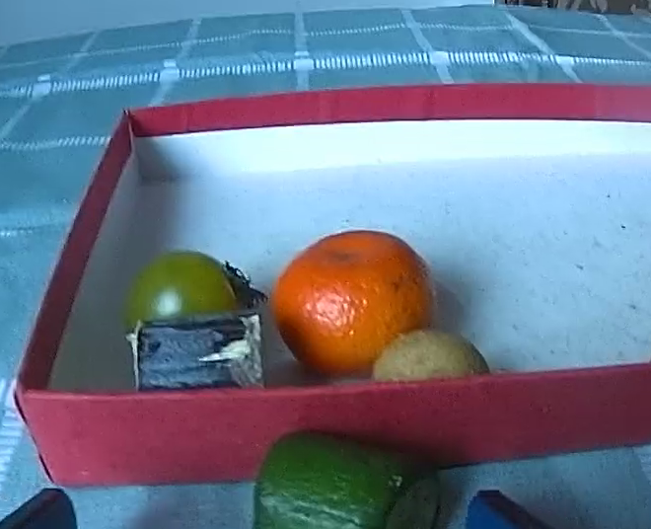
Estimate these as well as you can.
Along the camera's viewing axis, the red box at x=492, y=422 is 6.6 in out.
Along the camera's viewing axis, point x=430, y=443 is 6.7 in out.
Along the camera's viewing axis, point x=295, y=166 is 12.7 in out.
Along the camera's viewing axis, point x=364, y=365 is 7.5 in out.
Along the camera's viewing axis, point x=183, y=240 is 10.9 in out.
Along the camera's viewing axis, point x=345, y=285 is 7.6 in out.
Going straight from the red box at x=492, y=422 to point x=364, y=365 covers 1.5 in.
